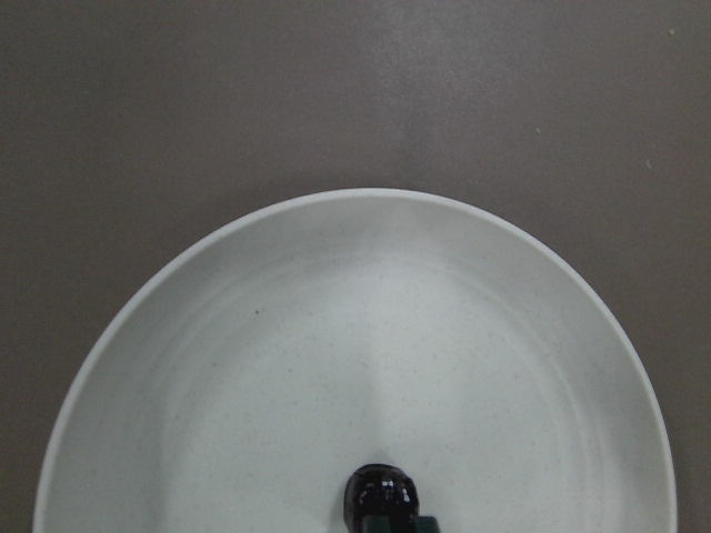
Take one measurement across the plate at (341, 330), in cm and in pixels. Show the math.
True span ≈ 17.7 cm
Opposite edges: (87, 360), (639, 360)
Span in pixels = 639 - 87 = 552 px
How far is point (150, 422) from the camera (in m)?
0.17
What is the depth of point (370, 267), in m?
0.19
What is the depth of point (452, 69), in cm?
21.5
